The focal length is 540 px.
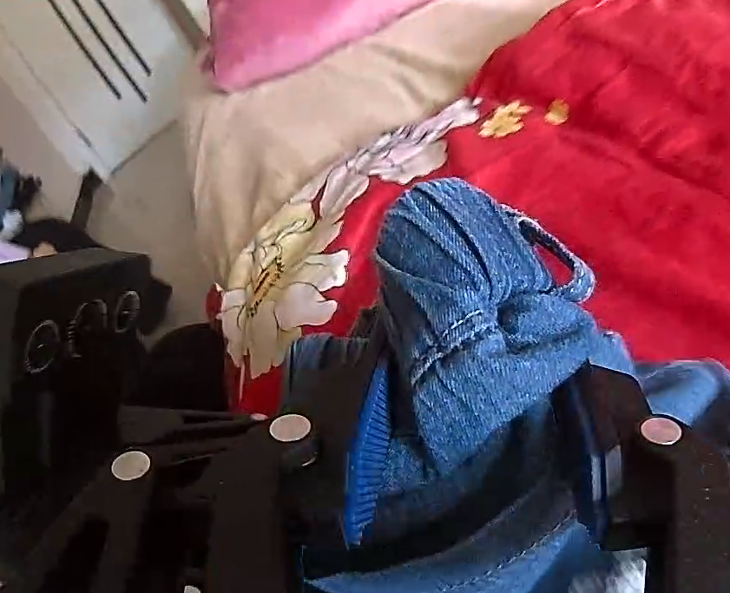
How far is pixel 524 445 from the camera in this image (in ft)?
0.360

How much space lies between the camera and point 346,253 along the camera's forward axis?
1.094ft

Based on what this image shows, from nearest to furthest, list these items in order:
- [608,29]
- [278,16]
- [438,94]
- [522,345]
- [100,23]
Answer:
[522,345], [608,29], [438,94], [278,16], [100,23]

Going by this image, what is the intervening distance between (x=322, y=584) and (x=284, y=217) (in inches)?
12.42

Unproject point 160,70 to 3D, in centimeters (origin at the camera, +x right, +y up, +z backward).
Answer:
(-108.0, 106.8, -239.2)

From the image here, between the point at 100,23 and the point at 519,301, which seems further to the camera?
the point at 100,23

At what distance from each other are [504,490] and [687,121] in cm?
24.4

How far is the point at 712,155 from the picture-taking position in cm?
22.6

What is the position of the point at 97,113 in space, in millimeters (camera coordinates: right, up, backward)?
(-1426, 857, -2411)

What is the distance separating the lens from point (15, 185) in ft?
4.319

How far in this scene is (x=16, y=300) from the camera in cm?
12.6

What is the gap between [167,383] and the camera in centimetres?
37.6

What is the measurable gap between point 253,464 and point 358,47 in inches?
23.75

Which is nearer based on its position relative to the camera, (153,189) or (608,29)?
(608,29)

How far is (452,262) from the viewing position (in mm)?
110

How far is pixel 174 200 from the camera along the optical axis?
201.2 centimetres

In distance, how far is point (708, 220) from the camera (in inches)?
8.27

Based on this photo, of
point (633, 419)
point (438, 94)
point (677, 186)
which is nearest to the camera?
point (633, 419)

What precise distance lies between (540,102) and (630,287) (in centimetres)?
17.6

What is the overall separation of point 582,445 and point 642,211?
199mm

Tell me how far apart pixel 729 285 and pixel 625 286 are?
48mm

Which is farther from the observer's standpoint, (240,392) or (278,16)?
(278,16)

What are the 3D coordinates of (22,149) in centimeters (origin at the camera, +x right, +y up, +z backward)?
(-172.9, 60.6, -217.5)
